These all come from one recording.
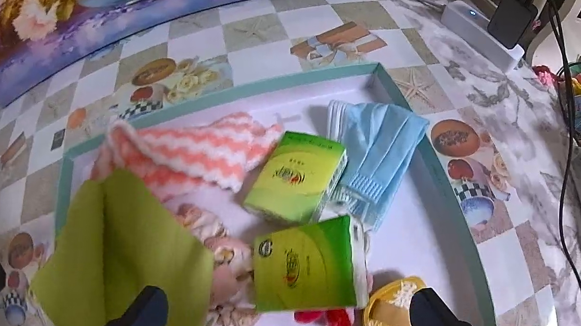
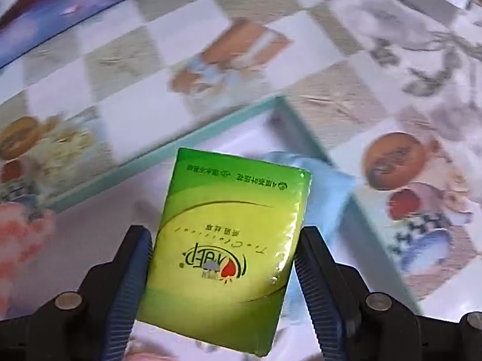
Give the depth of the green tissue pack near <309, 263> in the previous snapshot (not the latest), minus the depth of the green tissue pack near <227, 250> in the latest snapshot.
1.7 in
